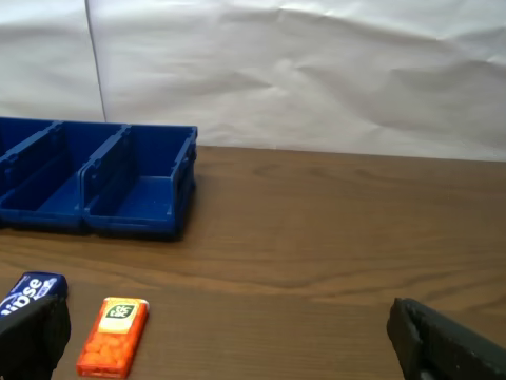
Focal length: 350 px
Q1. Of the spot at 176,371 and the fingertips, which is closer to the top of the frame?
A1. the fingertips

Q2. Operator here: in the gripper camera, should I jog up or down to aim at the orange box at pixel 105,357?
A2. down

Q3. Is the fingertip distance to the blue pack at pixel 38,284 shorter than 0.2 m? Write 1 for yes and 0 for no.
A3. 0

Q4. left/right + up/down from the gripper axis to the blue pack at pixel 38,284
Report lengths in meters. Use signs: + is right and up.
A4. (-0.170, -0.136)

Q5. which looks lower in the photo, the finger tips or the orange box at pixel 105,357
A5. the orange box at pixel 105,357

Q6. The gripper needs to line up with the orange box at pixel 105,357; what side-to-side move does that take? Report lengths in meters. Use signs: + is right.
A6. -0.094

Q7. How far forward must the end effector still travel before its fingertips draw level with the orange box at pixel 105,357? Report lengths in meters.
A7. 0.090

